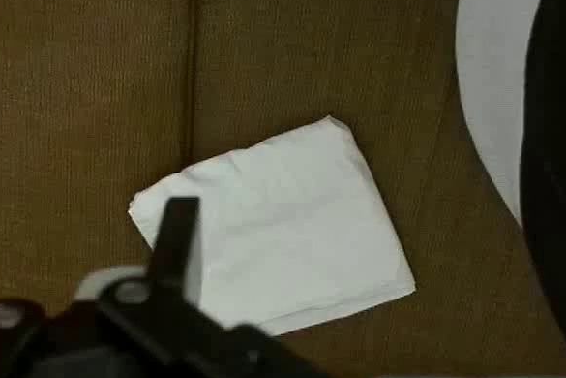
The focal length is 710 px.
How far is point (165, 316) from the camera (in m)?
0.109
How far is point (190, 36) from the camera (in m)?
0.704
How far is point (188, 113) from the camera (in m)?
0.723
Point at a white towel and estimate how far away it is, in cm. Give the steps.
Location: (303, 256)
Opposite edges: (237, 150), (299, 327)
Apparent size = √((299 − 237)² + (327 − 150)²) = 188 px
Physical size ≈ 19.5 cm
Distance = focal length × physical size / apparent size = 710 × 19.5 / 188 = 73.6 cm
